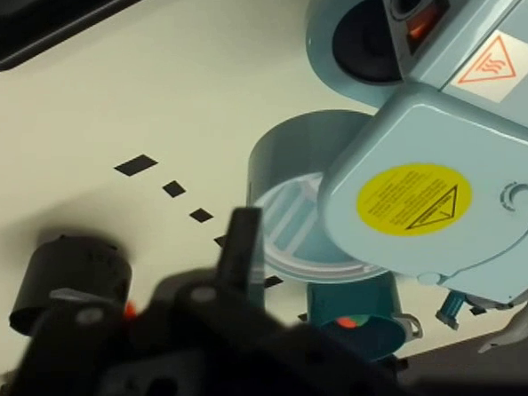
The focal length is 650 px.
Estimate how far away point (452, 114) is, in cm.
32.2
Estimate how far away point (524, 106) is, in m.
0.326
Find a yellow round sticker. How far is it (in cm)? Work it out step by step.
Position in the image: (415, 200)
Edges: (357, 199), (470, 199)
Apparent size = 470 − 357 = 113 px
Physical size ≈ 6.3 cm
Depth = focal length × physical size ÷ apparent size = 650 × 6.3 ÷ 113 = 36.2 cm
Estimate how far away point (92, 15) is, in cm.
48.2
